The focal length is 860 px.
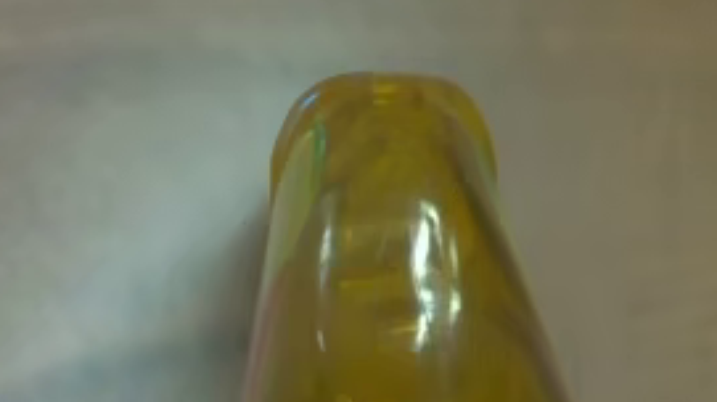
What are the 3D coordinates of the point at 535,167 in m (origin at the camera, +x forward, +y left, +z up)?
(0.325, -0.069, 0.013)

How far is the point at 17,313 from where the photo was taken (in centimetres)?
29.8

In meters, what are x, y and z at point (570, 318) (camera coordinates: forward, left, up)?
(0.320, -0.081, -0.045)

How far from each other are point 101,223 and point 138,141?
0.031m

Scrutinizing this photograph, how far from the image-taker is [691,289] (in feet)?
1.073

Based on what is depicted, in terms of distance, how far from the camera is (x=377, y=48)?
1.058 feet

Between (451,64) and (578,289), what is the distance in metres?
0.099

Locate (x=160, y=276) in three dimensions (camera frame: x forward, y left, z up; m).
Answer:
(0.304, 0.067, -0.026)

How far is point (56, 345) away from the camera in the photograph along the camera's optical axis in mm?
298

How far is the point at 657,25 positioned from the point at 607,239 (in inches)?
3.59

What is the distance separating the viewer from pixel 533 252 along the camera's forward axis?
0.321 meters

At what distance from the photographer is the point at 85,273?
11.86 inches

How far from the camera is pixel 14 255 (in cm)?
30.0

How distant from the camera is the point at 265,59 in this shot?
0.317 m

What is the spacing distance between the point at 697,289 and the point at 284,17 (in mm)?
191

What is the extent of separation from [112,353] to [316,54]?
12.6 centimetres

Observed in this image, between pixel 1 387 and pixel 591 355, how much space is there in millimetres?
206

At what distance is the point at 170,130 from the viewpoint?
31.0 cm
